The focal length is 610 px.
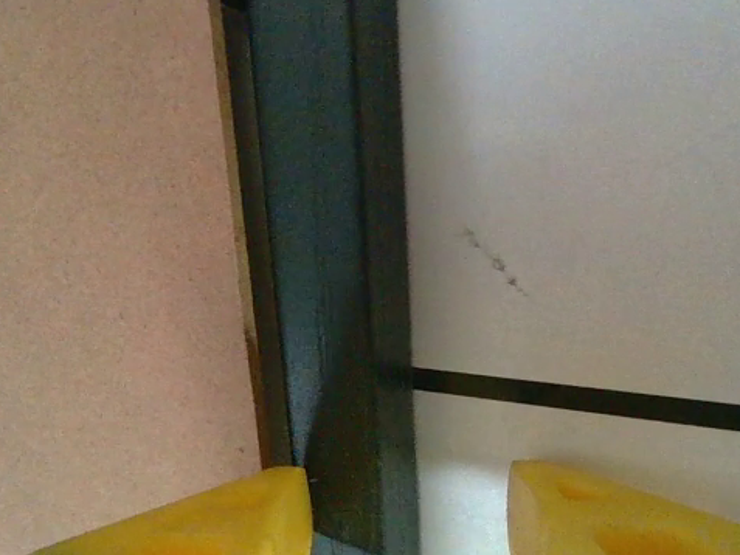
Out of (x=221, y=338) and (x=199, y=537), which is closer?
(x=199, y=537)

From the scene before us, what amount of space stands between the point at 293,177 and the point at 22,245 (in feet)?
0.227

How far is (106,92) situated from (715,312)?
97 millimetres

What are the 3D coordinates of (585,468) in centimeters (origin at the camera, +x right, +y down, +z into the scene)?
(3.3, 2.9, 9.1)

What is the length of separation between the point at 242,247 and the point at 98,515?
0.081 m

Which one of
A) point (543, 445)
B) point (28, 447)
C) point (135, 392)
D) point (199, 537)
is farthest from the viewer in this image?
point (28, 447)

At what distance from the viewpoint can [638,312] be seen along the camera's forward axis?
0.082 meters

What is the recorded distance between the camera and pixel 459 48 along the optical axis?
0.271ft

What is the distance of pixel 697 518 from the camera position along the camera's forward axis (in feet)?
0.227

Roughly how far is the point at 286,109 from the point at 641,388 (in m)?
0.062

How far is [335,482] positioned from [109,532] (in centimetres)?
3.4

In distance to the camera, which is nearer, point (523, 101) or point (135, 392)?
point (523, 101)

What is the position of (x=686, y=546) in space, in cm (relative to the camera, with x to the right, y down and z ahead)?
(3.5, 3.0, 6.7)

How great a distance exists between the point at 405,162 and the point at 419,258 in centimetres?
1.5

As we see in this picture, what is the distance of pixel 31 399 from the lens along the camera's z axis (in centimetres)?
13.5

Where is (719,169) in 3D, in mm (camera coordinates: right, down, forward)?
(43, -13, 74)

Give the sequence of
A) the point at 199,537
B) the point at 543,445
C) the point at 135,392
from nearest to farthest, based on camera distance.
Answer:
the point at 199,537, the point at 543,445, the point at 135,392

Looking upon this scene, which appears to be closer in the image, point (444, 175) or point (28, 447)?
point (444, 175)

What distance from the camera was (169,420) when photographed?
11.7 centimetres

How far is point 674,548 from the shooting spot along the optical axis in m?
0.068

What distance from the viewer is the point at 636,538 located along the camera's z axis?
0.069 m

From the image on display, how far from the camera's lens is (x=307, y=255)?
0.086 meters

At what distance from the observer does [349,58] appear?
0.076 m
